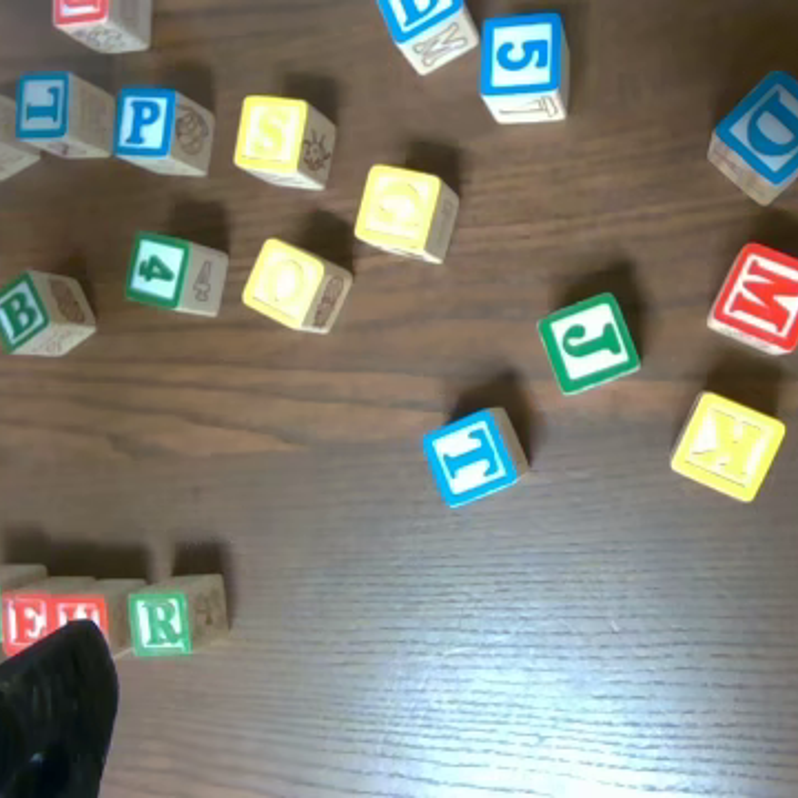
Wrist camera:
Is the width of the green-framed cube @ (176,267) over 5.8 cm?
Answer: No.
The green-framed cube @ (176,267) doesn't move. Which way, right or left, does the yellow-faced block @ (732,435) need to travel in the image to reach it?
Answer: Left.
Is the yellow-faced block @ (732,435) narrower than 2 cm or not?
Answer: No.
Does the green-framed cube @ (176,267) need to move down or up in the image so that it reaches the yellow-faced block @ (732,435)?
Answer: Down.
